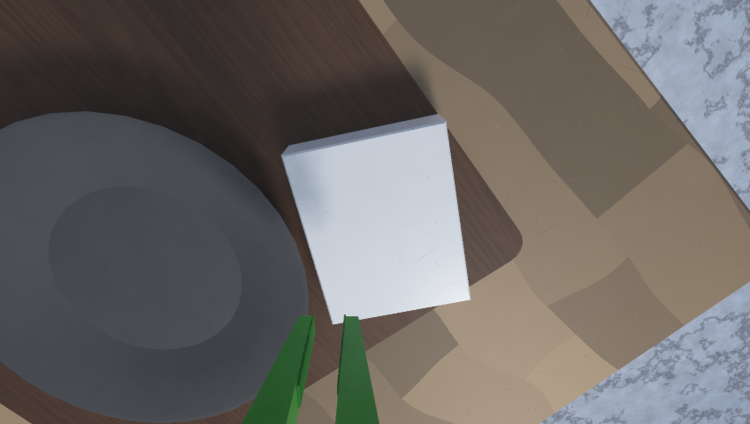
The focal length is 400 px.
- the box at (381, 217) above/below tool axis (wrist cam) (m; positive means down): -0.034
- offset to the surface at (132, 362), gripper frame (m; count right and down and forward as positive): (-0.121, 0.062, 0.047)
- left or right from the jaws to the plate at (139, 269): left
- end effector lateral offset to the surface at (725, 233) (m; count right as positive): 0.207
- distance camera to the plate (m): 0.214
- distance from camera to the box (m): 0.186
- the box horizontal offset from tool tip (m; use signs: + is right): 0.022
- lateral gap from the gripper to the surface at (117, 41) (m; count right as positive): -0.093
